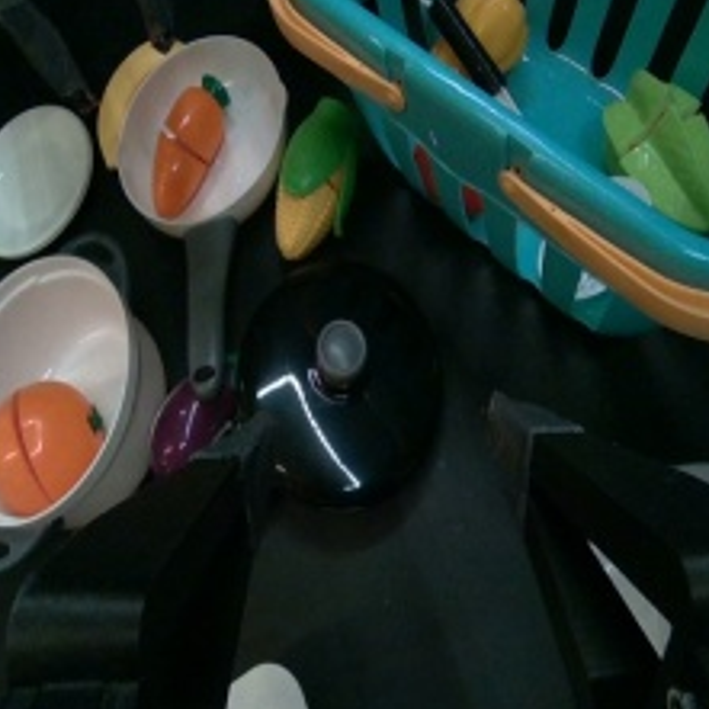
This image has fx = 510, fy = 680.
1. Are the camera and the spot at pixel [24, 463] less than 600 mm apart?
Yes.
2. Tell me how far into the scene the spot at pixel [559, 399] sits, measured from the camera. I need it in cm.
About 28.2 cm.
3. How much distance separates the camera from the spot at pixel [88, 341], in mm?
About 326 mm.
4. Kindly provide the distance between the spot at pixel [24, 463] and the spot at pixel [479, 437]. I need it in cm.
About 24.7 cm.
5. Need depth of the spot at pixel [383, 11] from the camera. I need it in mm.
About 312 mm.
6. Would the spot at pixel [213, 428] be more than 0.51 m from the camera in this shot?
No.
